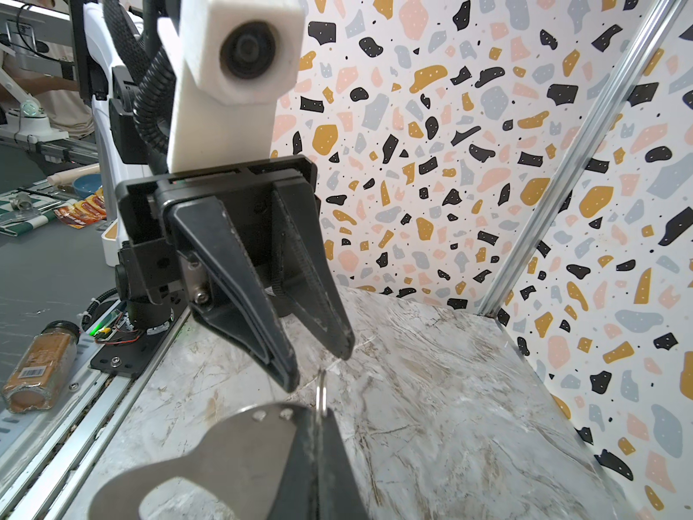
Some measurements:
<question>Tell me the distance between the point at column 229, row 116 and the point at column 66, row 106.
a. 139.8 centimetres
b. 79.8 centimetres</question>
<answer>a. 139.8 centimetres</answer>
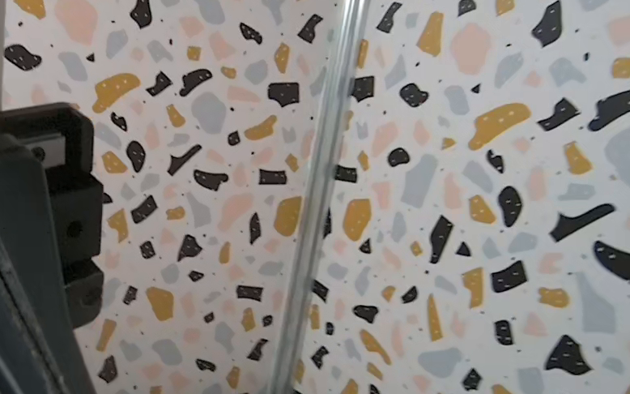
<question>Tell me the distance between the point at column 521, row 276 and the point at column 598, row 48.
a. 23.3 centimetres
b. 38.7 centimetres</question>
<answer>a. 23.3 centimetres</answer>
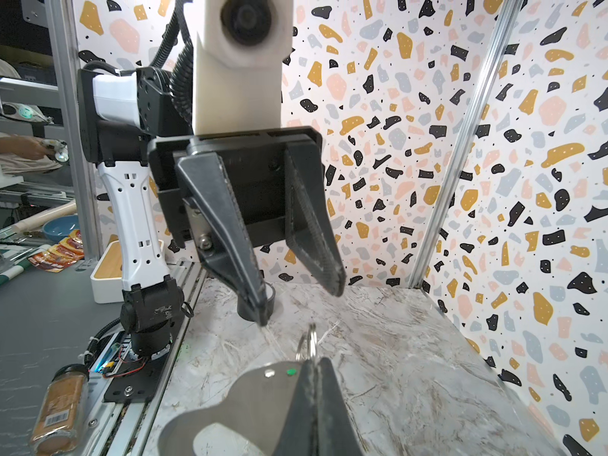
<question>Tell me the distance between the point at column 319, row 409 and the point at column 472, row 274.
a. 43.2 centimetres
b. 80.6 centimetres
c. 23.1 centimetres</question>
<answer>b. 80.6 centimetres</answer>
